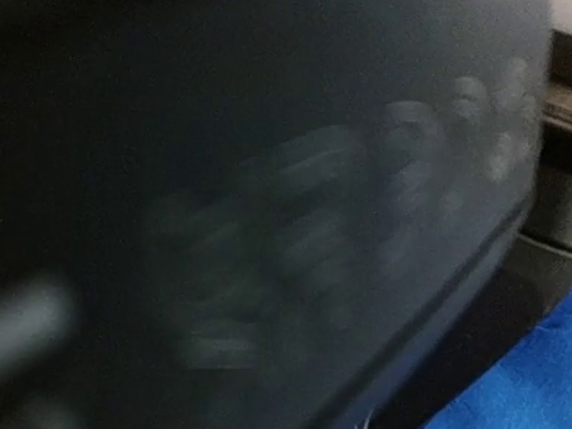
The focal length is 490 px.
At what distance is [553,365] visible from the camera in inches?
4.84

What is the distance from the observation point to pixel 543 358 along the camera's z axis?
0.408 feet

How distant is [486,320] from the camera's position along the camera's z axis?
0.225 ft

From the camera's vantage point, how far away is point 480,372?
72 millimetres

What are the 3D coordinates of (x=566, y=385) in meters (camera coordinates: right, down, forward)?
(0.081, 0.047, 0.119)

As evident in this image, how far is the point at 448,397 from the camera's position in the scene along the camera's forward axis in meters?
0.08

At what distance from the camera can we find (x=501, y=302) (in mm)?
66

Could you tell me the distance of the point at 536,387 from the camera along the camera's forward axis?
120mm

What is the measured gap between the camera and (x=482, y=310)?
0.07 meters

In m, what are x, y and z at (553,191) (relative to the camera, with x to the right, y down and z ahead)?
(0.036, -0.004, 0.060)

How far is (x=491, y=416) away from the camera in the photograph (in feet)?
0.38
